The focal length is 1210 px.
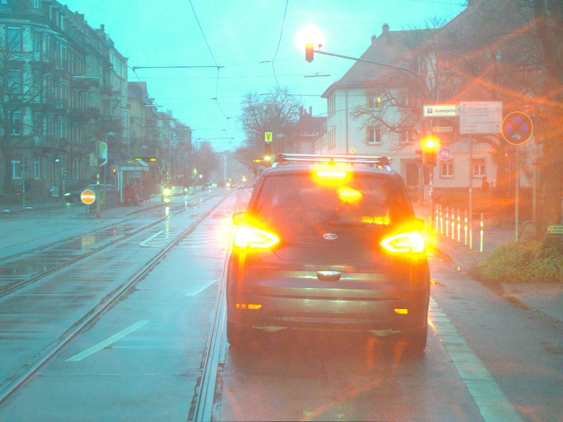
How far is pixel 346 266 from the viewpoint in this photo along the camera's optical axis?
10.3m

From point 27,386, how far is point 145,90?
1734 inches

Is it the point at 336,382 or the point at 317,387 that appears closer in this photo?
the point at 317,387

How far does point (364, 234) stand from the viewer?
10321 millimetres

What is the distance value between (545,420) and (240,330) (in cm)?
315

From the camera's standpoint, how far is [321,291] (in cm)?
1031

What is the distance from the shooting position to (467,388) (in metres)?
9.47

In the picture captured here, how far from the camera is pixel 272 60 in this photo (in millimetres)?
10345

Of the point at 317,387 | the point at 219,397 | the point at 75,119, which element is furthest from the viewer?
the point at 75,119

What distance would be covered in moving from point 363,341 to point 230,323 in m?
1.14

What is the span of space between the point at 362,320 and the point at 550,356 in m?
2.29

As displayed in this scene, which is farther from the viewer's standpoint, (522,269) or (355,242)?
(522,269)

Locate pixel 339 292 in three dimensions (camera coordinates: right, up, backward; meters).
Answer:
(0.49, -0.69, -10.23)

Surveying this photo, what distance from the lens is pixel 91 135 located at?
2056 inches

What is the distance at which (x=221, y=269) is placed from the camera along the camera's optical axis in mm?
10348

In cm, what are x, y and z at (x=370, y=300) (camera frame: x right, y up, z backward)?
(76, -76, -1032)

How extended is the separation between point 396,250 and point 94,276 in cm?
4296

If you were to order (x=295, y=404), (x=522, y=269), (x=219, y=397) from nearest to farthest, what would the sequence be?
(x=295, y=404) → (x=219, y=397) → (x=522, y=269)

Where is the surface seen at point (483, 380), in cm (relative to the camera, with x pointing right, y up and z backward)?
(163, -137, -976)

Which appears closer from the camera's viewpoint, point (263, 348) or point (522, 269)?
point (263, 348)

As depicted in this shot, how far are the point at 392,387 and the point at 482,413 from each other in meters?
0.98

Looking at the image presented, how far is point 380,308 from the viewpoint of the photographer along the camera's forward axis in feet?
33.6

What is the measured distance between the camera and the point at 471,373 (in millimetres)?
10145
